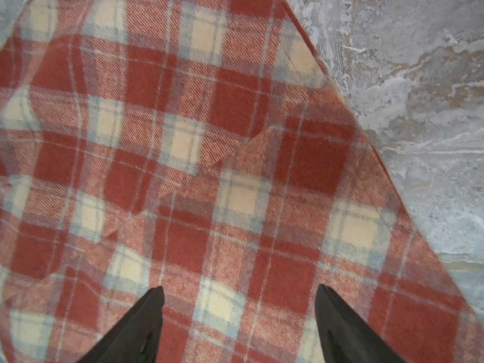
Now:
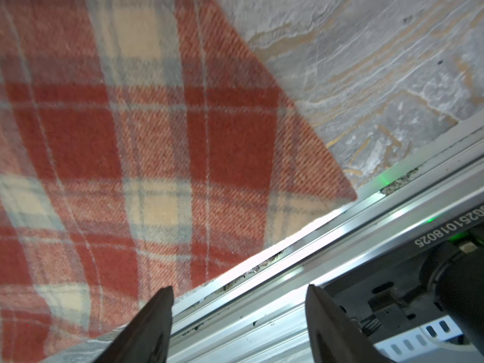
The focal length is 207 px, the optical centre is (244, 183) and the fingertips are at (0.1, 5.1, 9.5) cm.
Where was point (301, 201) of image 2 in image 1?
out of view
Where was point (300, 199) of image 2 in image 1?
out of view
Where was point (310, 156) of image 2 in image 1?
out of view
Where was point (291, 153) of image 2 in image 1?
[474, 353]
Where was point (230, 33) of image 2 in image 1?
[432, 255]
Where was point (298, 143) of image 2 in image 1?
[481, 348]
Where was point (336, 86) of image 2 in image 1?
out of view
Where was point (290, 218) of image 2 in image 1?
out of view
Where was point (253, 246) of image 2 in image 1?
out of view
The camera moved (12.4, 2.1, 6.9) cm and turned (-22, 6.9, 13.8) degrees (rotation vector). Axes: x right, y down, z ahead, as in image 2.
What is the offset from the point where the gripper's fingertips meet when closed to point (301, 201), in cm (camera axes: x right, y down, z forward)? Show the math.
Match in image 1: out of view, so can't triangulate
Estimated depth ≈ 12.5 cm
Right of the camera = (x - centre x) * depth / focal length = (301 - 244) * 12.5 / 207 = 3.4 cm
Down from the camera = (y - centre y) * depth / focal length = (201 - 183) * 12.5 / 207 = 1.1 cm
From the fingertips = (right, down, depth) - fingertips = (3.4, 1.1, 12.5) - (0.1, 5.1, 9.5) = (3.3, -4.0, 3.0) cm
Between the fingers? no
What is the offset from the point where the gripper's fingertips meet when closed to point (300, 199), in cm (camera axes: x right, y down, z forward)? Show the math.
Match in image 1: out of view, so can't triangulate
Estimated depth ≈ 12.4 cm
Right of the camera = (x - centre x) * depth / focal length = (300 - 244) * 12.4 / 207 = 3.4 cm
Down from the camera = (y - centre y) * depth / focal length = (199 - 183) * 12.4 / 207 = 1.0 cm
From the fingertips = (right, down, depth) - fingertips = (3.4, 1.0, 12.4) - (0.1, 5.1, 9.5) = (3.3, -4.1, 2.9) cm
Between the fingers? no
